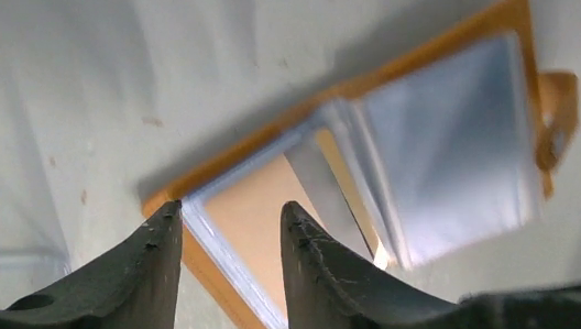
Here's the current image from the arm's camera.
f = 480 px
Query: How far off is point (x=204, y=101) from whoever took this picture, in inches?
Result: Approximately 6.4 in.
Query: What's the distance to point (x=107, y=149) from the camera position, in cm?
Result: 15.7 cm.
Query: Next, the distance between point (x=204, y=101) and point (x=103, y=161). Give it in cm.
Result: ~4.1 cm
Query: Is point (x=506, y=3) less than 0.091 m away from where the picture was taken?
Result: no
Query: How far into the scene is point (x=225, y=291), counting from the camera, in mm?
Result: Roughly 208 mm.
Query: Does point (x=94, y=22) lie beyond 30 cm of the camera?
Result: no
